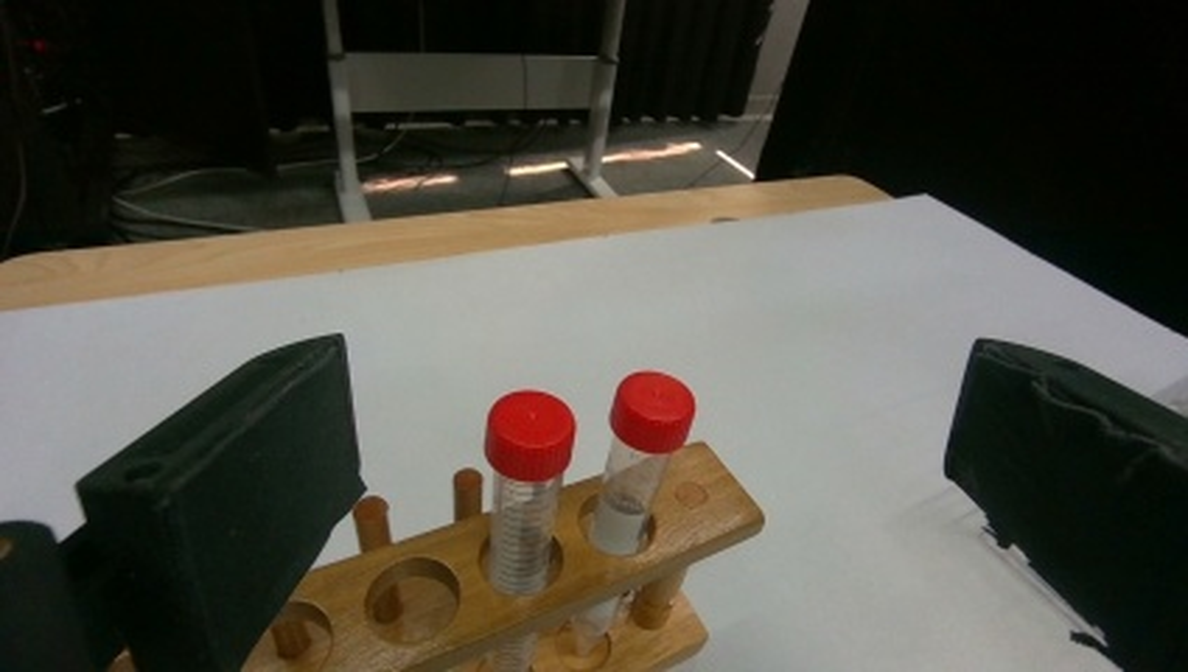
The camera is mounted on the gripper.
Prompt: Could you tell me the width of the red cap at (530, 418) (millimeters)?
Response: 19 mm

